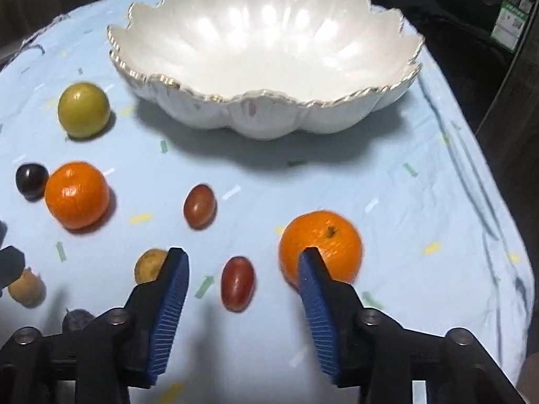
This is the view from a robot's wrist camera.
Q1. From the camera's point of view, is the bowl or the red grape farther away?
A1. the bowl

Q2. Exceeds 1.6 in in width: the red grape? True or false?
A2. false

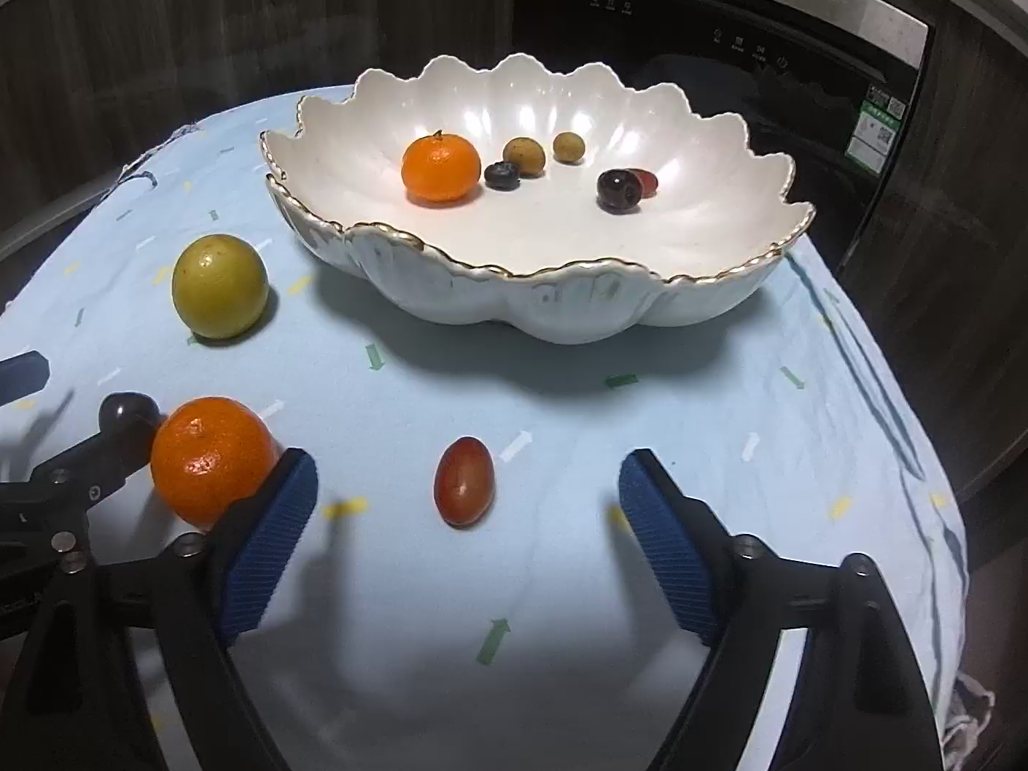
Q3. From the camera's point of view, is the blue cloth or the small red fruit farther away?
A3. the blue cloth

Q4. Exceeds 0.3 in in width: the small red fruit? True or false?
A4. true

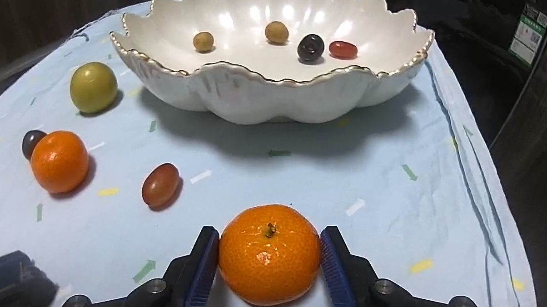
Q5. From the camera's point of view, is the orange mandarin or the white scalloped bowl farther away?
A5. the white scalloped bowl

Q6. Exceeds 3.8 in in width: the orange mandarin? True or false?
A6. false

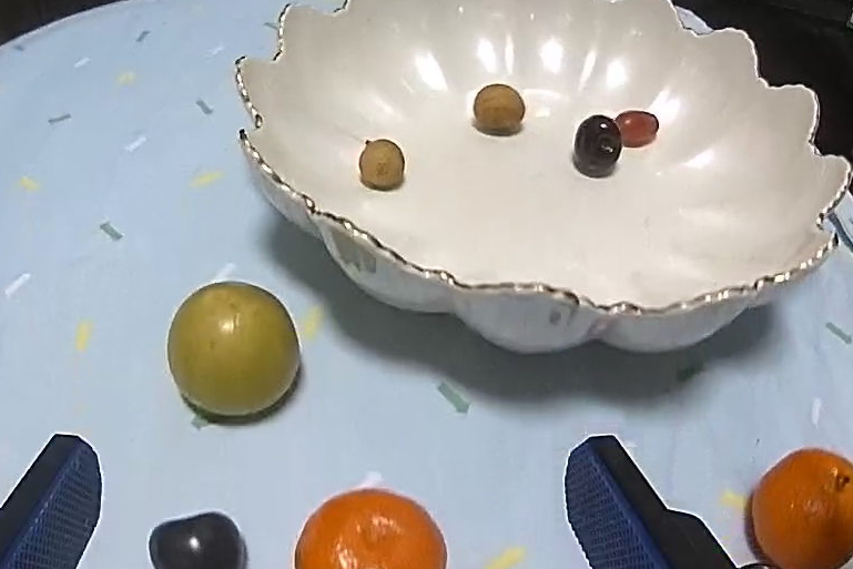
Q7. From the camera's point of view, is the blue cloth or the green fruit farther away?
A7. the blue cloth

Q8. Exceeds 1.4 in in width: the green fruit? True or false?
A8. true

